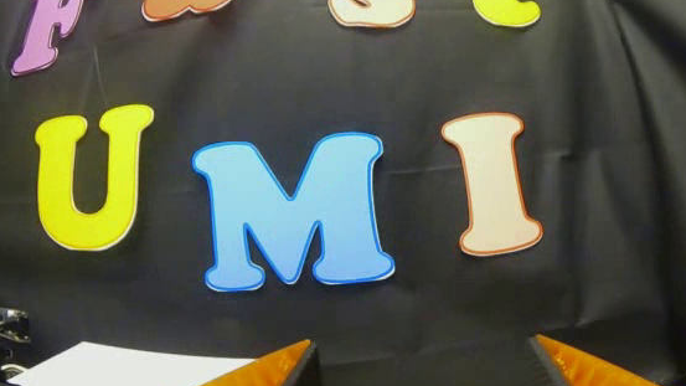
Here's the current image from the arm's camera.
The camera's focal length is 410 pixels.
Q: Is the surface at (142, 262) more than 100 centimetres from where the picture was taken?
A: no
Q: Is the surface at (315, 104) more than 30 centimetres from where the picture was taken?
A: yes
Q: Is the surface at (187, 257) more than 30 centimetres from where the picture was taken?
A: yes
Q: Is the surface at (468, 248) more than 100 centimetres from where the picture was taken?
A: no
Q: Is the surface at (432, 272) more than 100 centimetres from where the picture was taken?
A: no
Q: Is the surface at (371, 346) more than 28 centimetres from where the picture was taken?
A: yes
